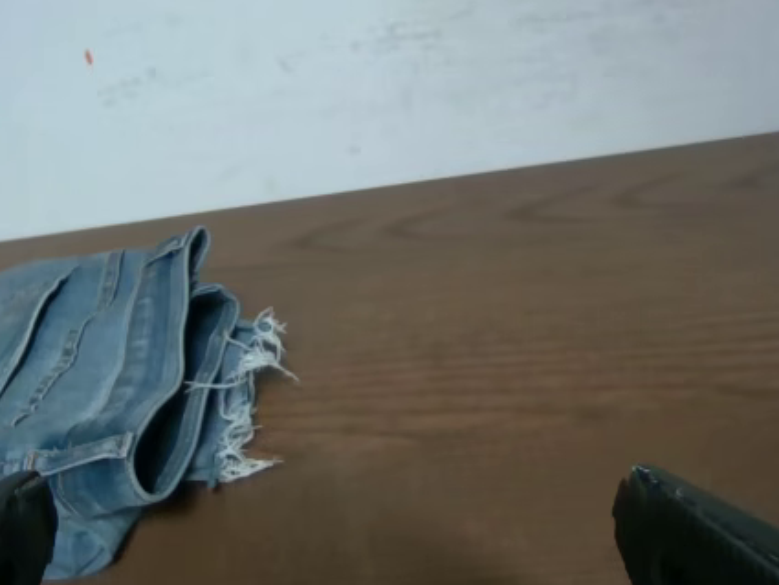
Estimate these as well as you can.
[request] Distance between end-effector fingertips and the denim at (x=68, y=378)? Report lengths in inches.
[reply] 10.7
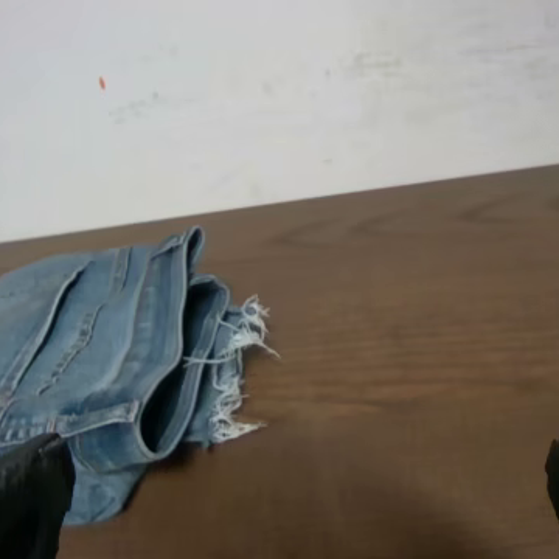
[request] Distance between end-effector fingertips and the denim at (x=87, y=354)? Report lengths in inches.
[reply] 10.7
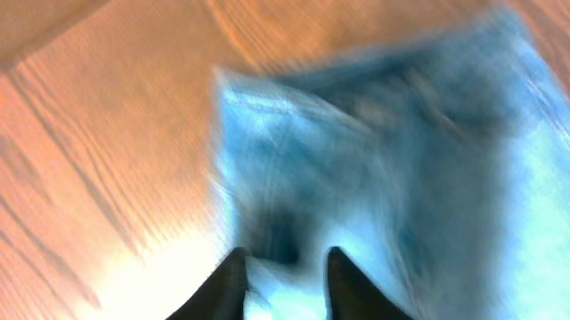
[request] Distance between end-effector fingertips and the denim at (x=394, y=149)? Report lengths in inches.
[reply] 8.2
